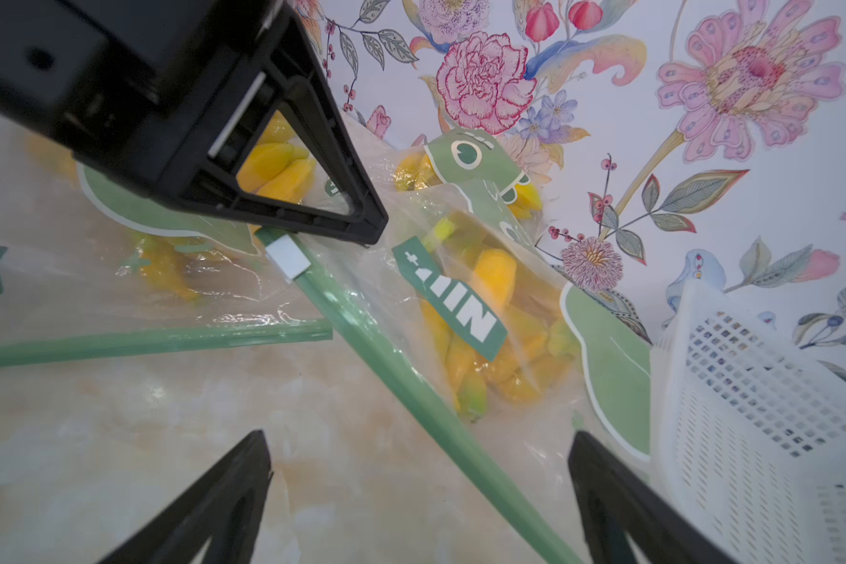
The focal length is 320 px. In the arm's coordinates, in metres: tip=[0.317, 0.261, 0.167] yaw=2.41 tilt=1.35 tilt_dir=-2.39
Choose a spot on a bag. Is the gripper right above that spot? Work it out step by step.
Bag: at (154, 279)
Spot straight below the gripper: (331, 563)
Offset right in the image ≈ -0.180 m
Offset up in the image ≈ 0.153 m
Image right, in the arm's axes = (cos(yaw), sin(yaw)) = (cos(2.41), sin(2.41)) = (-0.744, 0.668)
Image up, in the arm's axes = (-sin(yaw), cos(yaw)) = (-0.668, -0.744)
Move = offset right * image right + offset up * image up = -0.180 * (-0.744, 0.668) + 0.153 * (-0.668, -0.744) = (0.032, -0.234) m
Target = tip + move = (0.317, 0.261) + (0.032, -0.234) = (0.349, 0.027) m
Length of the move = sqrt(0.032^2 + (-0.234)^2) = 0.236 m
Lined up (within 0.02 m)? 0.236 >= 0.02, so no
